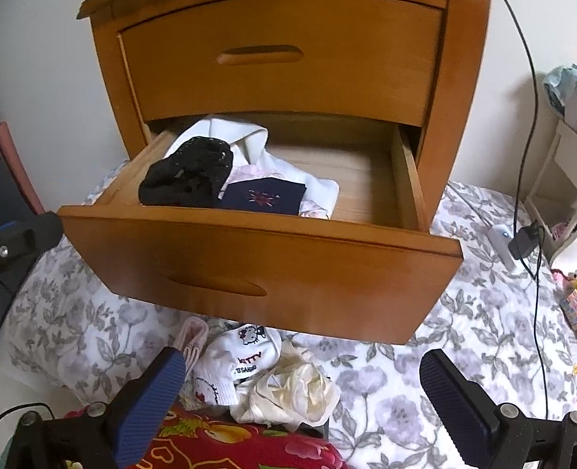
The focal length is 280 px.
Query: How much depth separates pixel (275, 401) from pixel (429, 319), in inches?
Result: 5.0 inches.
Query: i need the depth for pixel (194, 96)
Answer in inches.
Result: 12.5 inches.
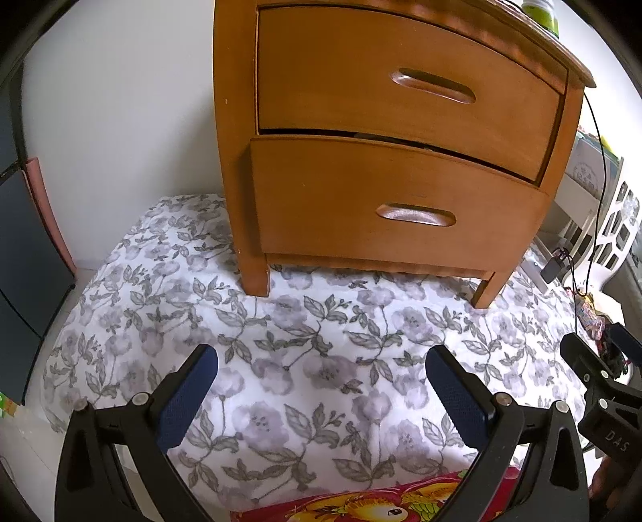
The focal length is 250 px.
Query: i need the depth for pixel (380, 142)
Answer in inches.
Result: 7.5 inches.
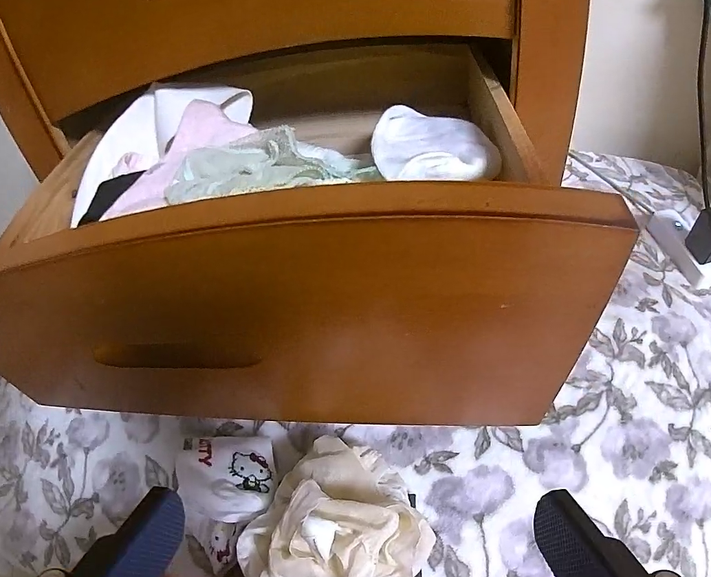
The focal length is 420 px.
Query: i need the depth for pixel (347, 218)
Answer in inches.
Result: 4.8 inches.
